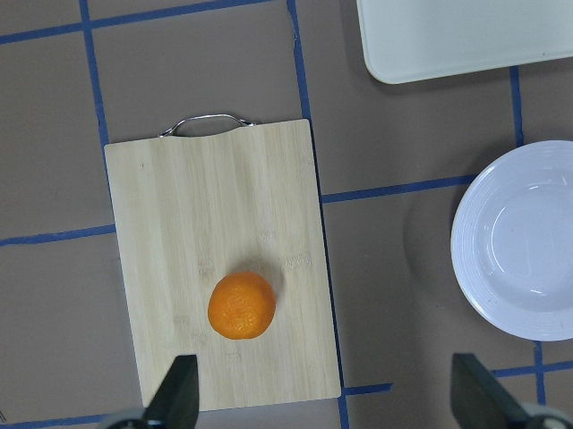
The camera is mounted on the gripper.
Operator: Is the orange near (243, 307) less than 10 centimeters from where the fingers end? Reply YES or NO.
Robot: NO
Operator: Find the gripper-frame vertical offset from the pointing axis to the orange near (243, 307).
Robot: down: 6.3 centimeters
